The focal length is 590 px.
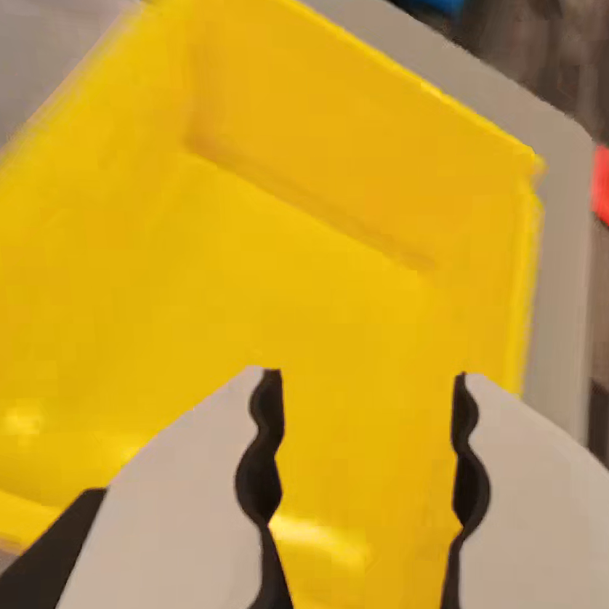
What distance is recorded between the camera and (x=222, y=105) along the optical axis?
39.4 cm

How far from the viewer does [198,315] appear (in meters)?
0.34

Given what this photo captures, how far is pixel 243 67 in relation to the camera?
1.235 feet

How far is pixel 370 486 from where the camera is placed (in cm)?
31.4

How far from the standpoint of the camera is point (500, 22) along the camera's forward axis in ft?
7.18

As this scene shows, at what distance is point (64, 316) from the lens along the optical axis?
30.3 cm
